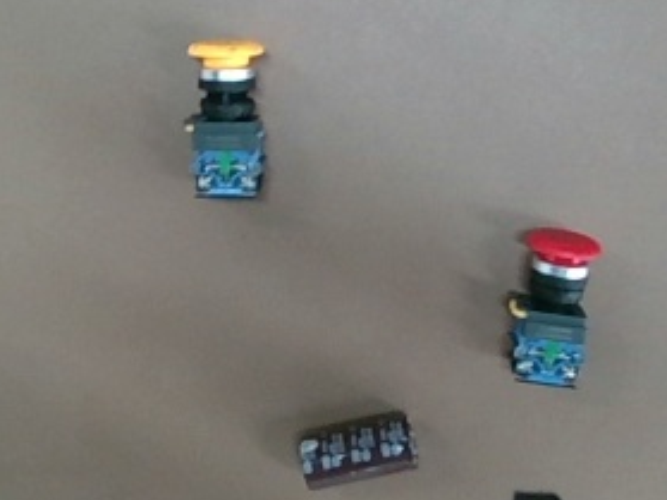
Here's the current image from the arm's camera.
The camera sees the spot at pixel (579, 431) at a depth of 0.528 m.
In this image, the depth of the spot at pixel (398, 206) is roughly 0.503 m.
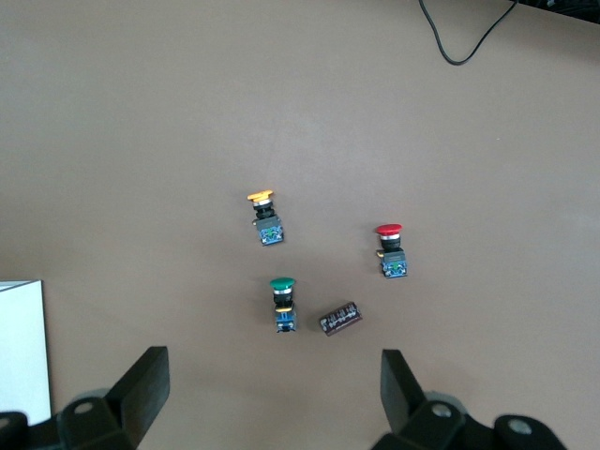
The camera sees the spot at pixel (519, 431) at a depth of 0.093 m.
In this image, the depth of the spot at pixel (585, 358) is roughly 0.578 m.
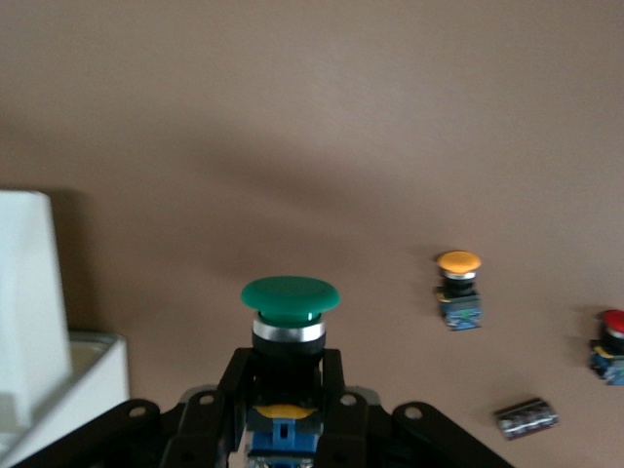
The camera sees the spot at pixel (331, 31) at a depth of 0.347 m.
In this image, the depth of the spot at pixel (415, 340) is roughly 0.436 m.
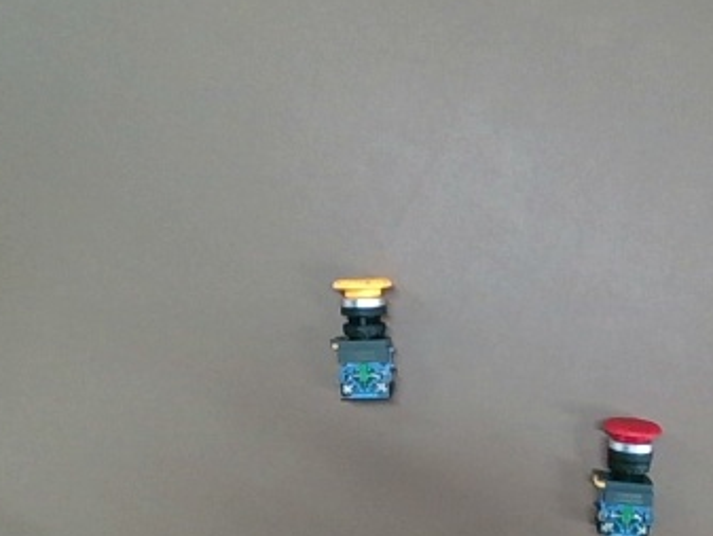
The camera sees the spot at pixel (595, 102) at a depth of 0.546 m.
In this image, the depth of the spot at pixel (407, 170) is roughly 0.565 m.
